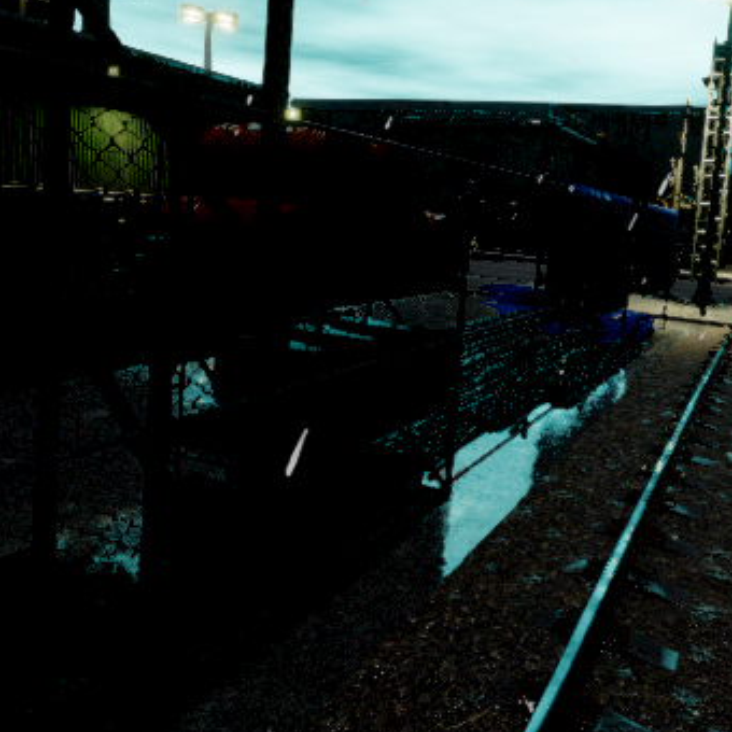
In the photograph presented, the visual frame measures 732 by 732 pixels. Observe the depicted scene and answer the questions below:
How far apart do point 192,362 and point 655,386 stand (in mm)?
7497

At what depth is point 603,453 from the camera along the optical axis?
774 cm

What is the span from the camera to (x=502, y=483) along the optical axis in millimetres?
7133

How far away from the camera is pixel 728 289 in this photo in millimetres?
32396

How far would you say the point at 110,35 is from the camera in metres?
4.37

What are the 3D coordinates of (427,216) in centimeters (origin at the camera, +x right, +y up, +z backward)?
(54, 130, -584)

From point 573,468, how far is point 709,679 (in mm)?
3444

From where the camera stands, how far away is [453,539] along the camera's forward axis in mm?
5964

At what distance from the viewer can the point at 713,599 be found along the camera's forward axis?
188 inches

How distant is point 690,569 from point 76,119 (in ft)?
37.7

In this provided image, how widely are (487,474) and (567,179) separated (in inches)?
1977

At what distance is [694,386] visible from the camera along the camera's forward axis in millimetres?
10601

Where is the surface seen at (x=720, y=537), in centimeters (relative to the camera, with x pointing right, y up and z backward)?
(300, -144, -567)

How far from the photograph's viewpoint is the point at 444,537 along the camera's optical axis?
6.00 m

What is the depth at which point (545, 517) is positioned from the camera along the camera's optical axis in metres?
6.14

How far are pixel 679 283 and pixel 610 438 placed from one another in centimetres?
2988

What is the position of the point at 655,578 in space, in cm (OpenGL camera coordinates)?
(210, -151, -495)
